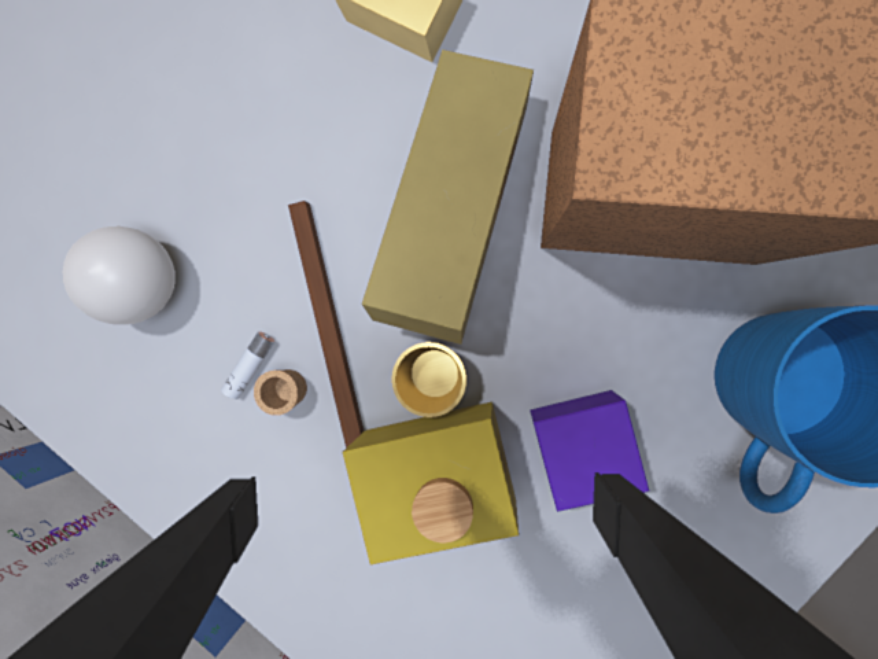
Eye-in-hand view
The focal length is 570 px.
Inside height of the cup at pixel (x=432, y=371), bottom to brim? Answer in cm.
3.5
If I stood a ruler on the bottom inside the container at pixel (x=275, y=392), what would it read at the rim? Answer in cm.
2.3
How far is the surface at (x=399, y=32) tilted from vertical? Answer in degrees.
1
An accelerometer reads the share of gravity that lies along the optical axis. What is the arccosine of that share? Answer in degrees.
6
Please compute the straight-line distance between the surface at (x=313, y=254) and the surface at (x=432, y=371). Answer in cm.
11.6
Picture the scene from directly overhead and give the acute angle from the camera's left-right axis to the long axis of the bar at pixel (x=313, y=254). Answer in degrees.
77
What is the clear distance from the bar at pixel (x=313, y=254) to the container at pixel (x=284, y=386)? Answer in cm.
2.0
